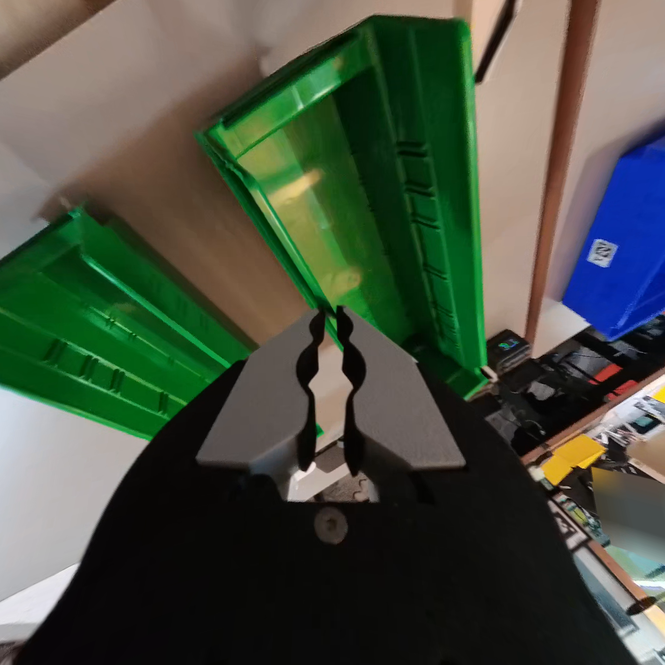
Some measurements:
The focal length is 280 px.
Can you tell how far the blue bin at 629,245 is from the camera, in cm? Depth: 39.7 cm.
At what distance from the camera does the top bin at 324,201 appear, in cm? It's 21.5 cm away.
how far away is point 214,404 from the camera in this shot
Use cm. 7.8 cm from the camera.
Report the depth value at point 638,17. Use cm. Estimated at 26.8 cm.
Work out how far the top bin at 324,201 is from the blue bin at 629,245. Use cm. Close to 46.7 cm.
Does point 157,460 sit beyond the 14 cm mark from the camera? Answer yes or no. no
